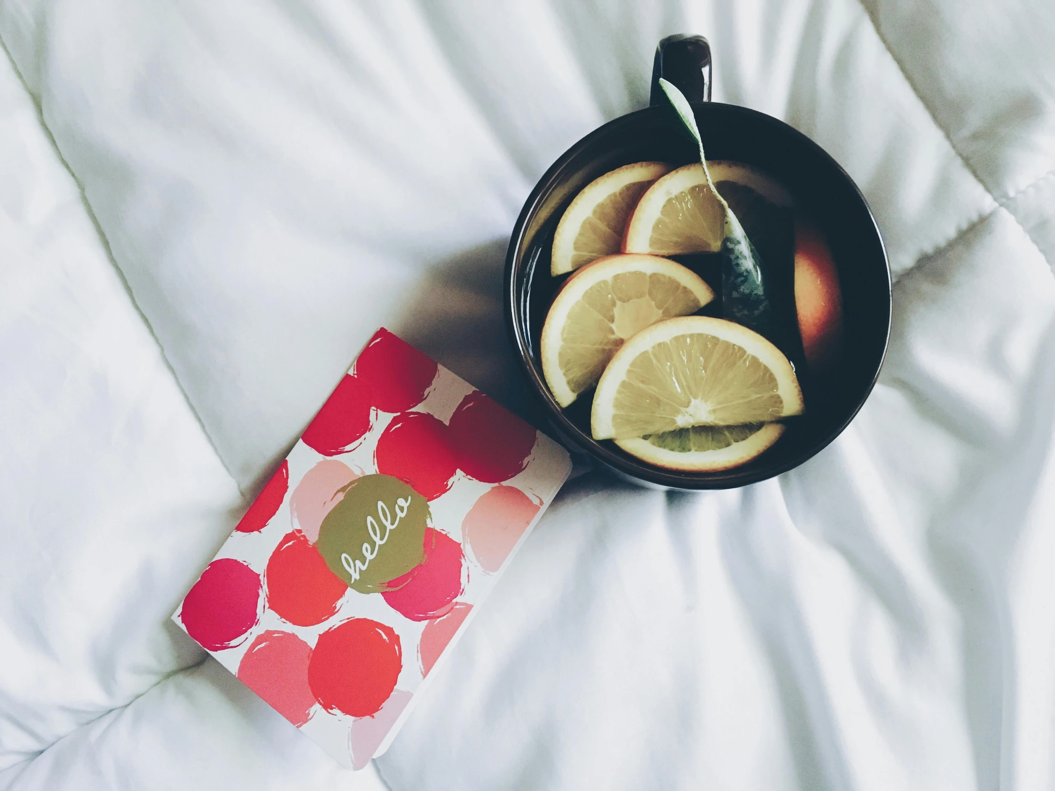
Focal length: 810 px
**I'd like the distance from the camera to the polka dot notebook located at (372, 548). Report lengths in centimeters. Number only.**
28.2

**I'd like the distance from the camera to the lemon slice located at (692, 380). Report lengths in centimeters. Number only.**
25.7

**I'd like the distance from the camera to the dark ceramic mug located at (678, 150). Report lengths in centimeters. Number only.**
27.3

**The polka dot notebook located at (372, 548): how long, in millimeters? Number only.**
130

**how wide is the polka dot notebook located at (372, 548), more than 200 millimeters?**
no

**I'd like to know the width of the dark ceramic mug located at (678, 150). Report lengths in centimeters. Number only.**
11.9

